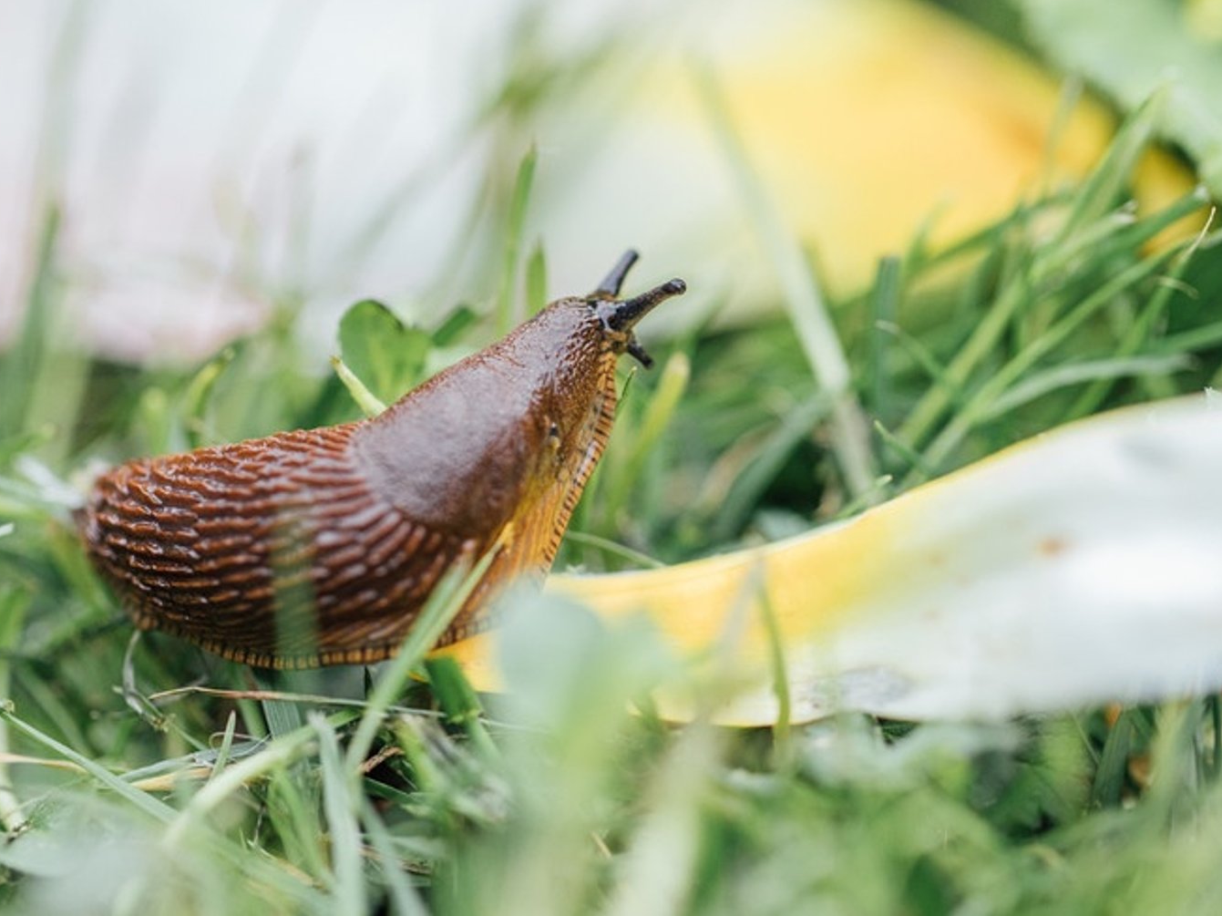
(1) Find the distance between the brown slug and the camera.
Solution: 6.6 in
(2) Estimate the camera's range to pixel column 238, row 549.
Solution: 6.6 in
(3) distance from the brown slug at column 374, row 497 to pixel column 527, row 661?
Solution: 1.0 in
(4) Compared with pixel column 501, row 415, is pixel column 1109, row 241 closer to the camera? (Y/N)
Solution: N
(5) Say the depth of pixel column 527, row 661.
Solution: 5.9 in
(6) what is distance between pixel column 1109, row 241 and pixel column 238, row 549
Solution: 4.1 in
